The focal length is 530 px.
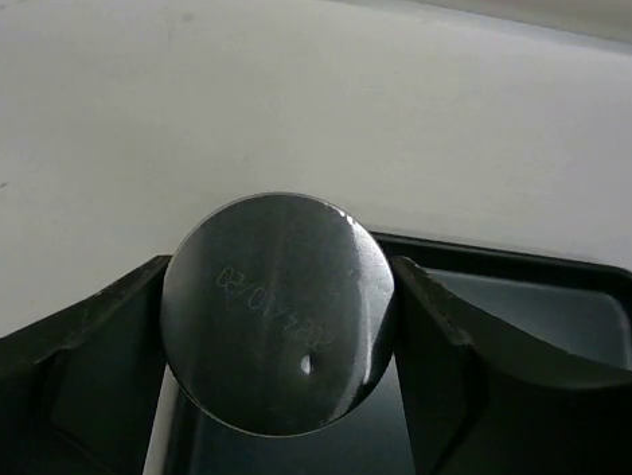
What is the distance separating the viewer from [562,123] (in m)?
0.461

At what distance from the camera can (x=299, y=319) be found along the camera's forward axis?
0.407 ft

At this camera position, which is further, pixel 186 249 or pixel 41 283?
pixel 41 283

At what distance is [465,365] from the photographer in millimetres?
82

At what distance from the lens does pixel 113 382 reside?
100mm

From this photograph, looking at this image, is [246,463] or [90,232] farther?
[90,232]

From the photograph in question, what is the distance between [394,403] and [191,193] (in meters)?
0.211

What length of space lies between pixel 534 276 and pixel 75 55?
405 millimetres

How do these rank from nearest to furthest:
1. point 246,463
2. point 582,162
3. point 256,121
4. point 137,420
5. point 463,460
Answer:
point 463,460
point 137,420
point 246,463
point 256,121
point 582,162

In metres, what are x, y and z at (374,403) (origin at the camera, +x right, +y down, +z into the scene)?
(0.040, 0.113, 0.368)

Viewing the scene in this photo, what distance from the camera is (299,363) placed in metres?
0.121

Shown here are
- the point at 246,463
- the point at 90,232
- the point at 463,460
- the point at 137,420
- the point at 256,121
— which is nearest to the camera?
the point at 463,460

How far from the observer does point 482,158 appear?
439 mm

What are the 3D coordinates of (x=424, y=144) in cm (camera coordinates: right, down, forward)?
(9.0, -7.7, 43.5)

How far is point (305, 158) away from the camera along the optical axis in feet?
1.366

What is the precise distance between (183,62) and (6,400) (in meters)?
0.407

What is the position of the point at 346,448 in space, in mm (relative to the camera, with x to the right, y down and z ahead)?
(20, 140, 356)

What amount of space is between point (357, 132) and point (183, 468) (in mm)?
277

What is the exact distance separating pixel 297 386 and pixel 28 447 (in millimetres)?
61

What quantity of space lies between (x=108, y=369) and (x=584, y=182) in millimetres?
443

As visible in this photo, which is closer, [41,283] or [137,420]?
[137,420]

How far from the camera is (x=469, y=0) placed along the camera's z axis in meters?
0.491

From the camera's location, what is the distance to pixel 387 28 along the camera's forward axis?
1.528 ft
